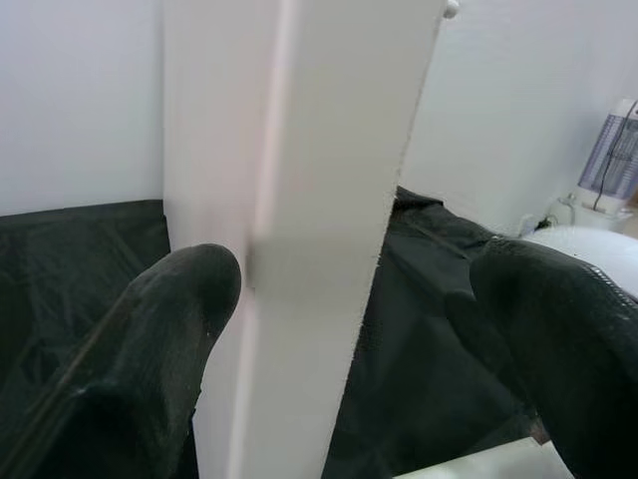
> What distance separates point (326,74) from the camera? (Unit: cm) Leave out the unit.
8.8
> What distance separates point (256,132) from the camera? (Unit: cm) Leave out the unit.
9.8
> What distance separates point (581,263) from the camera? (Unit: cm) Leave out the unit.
7.5
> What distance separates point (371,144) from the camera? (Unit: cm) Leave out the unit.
9.9
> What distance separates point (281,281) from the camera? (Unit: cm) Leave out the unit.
10.8
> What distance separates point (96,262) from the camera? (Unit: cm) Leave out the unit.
47.0
